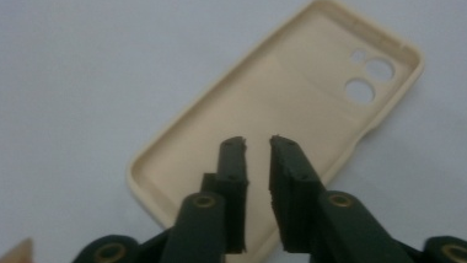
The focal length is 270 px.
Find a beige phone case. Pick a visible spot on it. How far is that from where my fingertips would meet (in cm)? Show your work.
Where the fingertips would meet: at (254, 160), depth ≈ 11.2 cm
Beige phone case: at (312, 90), depth ≈ 15.6 cm
Forward = object depth − fingertip depth = 15.6 − 11.2 = 4.4 cm
Right of the fingertips ≈ 3.8 cm
Down from the fingertips ≈ -3.8 cm
Straight-line distance = √(forward² + right² + down²) = √(4.4² + 3.8² + (-3.8)²) = 6.9 cm
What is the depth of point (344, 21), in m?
0.17
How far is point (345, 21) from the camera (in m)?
0.17
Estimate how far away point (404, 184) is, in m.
0.13
